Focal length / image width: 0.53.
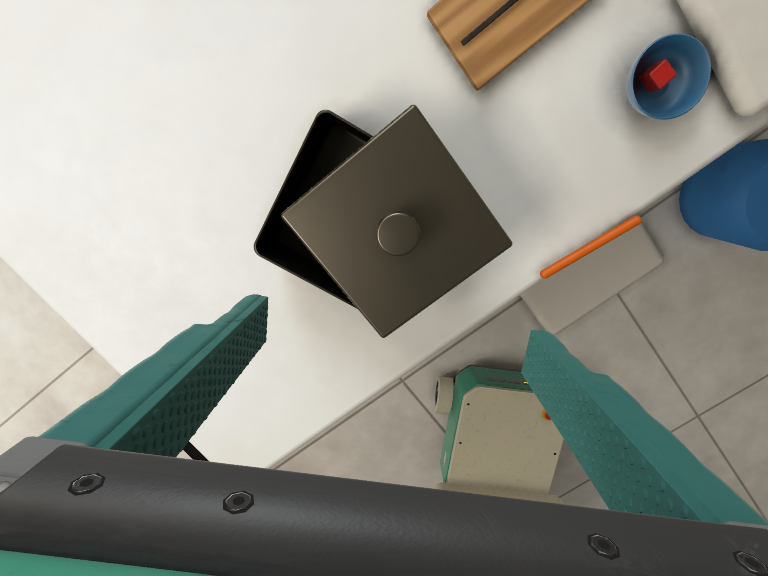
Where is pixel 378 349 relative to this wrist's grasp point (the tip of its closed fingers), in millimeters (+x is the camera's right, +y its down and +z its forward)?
(-16, 86, 536)

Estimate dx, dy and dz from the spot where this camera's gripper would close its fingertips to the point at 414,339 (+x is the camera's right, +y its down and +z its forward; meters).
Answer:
(0.048, 0.068, 0.530)

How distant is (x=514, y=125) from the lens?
64.2cm

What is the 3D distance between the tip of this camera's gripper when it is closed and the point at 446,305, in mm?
523

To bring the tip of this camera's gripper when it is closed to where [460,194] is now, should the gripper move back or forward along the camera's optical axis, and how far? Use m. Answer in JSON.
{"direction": "forward", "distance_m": 0.345}

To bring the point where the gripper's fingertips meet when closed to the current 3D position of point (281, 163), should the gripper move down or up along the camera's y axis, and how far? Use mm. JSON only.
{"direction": "up", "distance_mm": 221}

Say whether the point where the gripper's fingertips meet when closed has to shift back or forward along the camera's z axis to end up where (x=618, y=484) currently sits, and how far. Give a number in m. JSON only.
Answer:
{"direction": "back", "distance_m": 0.087}

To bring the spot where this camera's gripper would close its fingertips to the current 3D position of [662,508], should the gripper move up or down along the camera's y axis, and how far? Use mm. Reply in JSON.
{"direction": "down", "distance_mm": 31}

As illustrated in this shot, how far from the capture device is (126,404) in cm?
10.4

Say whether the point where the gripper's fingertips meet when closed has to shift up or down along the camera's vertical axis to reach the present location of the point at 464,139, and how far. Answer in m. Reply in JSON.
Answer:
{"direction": "up", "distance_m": 0.255}

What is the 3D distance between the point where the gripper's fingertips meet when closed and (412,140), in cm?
39.2

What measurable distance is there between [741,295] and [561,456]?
860mm

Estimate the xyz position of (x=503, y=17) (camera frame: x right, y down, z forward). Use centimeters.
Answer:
(16.9, -38.3, 58.8)

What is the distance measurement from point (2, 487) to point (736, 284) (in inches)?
74.08

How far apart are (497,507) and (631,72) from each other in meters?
0.70

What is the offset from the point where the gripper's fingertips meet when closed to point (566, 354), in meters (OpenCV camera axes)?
(0.070, 0.005, -0.032)

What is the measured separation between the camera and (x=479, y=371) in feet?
4.63

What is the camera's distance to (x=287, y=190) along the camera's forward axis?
593mm

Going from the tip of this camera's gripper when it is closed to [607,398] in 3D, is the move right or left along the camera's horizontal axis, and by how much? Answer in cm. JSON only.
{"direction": "right", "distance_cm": 6.9}

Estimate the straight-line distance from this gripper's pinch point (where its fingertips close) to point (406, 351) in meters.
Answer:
0.55
